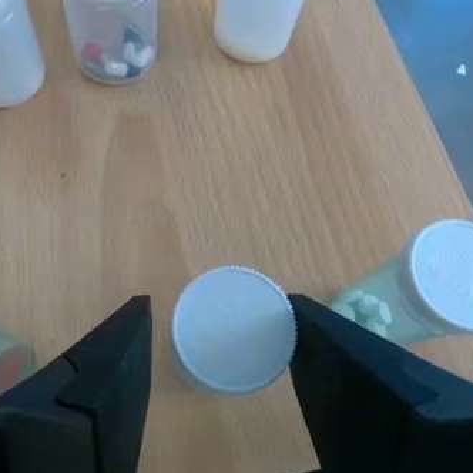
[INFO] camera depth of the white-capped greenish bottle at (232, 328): 0.10 m.
